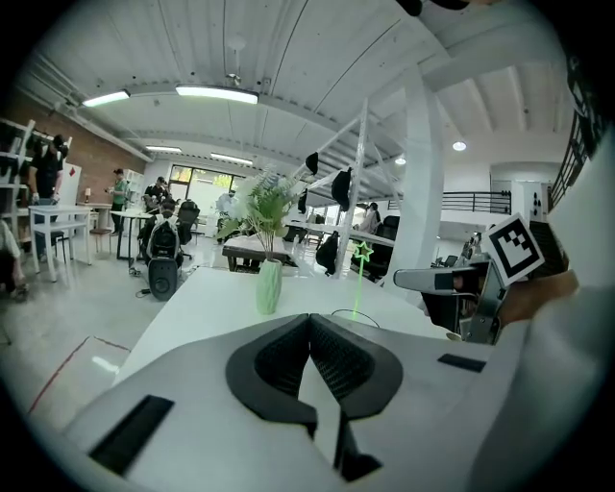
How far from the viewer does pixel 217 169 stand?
4.297 metres

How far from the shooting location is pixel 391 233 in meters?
2.006

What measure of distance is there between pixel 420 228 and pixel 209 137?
5321 millimetres

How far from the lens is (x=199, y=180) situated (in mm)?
4202

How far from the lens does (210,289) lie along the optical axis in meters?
0.372

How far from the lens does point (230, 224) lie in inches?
11.47

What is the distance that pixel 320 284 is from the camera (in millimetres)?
625

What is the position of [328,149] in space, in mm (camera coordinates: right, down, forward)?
(232, -1115, 1527)

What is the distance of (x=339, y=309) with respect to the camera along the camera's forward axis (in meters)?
0.435

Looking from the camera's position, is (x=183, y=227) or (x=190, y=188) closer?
(x=183, y=227)

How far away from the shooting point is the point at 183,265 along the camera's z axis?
2.170m

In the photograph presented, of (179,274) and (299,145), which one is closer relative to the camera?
(179,274)

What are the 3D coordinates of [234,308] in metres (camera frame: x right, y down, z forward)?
(-0.181, 0.160, 0.321)

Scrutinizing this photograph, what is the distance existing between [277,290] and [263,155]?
15.680 feet

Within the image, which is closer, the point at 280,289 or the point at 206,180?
the point at 280,289

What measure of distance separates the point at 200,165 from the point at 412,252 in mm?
6355

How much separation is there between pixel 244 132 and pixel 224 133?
0.650m

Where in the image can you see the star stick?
(359, 273)
